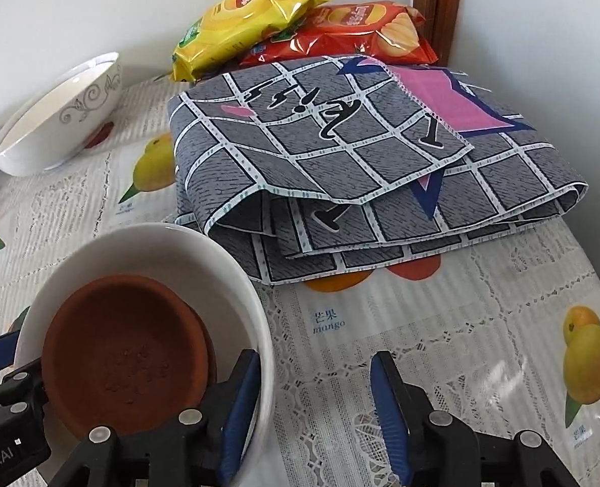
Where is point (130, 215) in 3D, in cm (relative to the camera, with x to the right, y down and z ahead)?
(-12.5, -2.4, 20.6)

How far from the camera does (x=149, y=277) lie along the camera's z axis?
0.423 feet

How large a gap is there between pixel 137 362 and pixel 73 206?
191mm

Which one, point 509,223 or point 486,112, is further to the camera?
point 486,112

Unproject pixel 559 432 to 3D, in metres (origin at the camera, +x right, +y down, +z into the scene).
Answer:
(0.143, 0.099, 0.102)

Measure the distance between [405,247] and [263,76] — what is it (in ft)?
0.547

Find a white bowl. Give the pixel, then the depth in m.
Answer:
(159, 248), 0.124 m

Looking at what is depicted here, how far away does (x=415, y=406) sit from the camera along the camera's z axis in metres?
0.072

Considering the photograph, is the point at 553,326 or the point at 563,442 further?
the point at 553,326

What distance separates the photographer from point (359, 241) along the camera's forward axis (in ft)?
0.503

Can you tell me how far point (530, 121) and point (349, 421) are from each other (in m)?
0.405

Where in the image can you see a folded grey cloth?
(361, 147)

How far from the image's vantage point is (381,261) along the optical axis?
0.537 feet

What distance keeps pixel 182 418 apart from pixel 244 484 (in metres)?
0.075

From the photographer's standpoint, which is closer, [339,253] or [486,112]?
[339,253]

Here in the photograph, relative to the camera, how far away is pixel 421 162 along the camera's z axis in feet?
0.562

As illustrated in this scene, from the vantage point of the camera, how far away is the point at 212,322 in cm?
12.0

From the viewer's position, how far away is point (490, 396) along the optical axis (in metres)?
0.122

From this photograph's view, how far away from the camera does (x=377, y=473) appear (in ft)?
0.356
